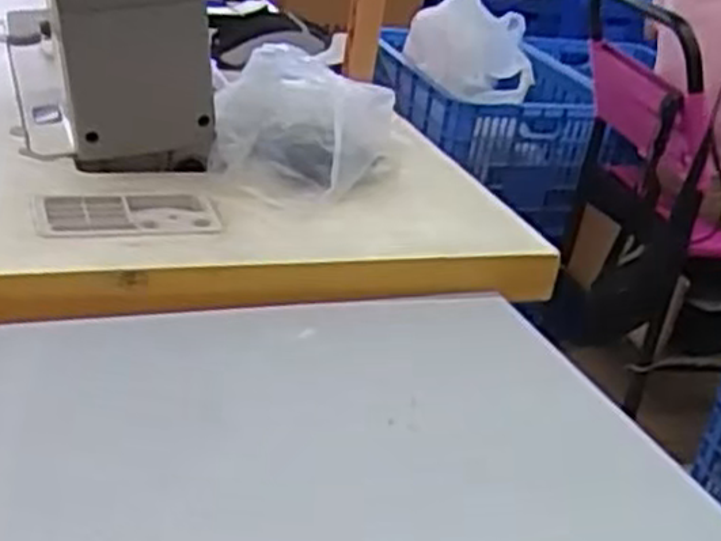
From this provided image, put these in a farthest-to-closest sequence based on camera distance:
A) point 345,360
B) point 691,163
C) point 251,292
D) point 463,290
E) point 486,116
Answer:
point 486,116, point 691,163, point 463,290, point 251,292, point 345,360

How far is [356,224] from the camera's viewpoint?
865 millimetres

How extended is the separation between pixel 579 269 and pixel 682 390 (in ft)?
1.279

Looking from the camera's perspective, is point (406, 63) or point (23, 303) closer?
point (23, 303)

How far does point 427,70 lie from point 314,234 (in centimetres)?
144.6

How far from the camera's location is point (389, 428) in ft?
2.208

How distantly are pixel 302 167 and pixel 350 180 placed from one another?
4.8cm

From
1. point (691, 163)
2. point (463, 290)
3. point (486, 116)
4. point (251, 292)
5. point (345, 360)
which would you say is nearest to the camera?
point (345, 360)

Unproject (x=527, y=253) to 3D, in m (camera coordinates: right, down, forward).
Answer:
(0.147, -0.015, 0.875)

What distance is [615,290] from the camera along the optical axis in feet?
6.006

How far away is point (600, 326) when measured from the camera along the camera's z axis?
1876 mm

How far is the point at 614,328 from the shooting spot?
186.8 centimetres

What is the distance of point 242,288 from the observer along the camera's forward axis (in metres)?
0.771

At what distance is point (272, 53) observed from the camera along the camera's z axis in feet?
3.156

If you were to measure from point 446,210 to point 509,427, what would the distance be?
0.954 ft

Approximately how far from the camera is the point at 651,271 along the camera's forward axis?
1.807 meters

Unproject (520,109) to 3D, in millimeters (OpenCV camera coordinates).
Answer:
(348, -352, 2155)

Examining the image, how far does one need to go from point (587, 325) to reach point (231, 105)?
1092 millimetres

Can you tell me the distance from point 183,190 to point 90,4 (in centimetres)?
18.2

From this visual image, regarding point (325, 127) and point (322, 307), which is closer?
point (322, 307)

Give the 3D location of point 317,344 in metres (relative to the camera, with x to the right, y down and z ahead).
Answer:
(-0.033, 0.056, 0.731)

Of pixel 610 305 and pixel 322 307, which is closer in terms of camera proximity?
pixel 322 307

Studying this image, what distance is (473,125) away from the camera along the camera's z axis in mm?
2137
